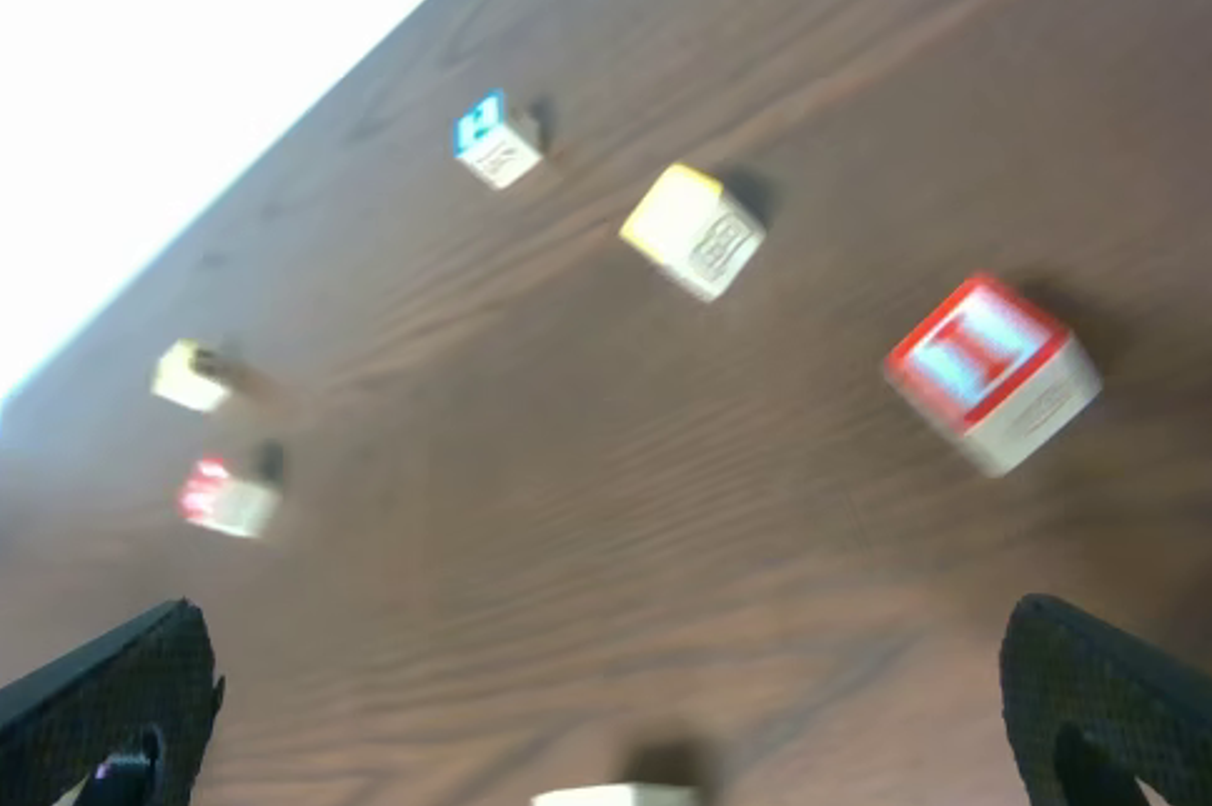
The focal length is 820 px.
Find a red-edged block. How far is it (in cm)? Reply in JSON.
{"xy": [990, 369], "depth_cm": 18.3}
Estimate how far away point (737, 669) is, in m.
0.224
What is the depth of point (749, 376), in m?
0.263
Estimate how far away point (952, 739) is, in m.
0.183
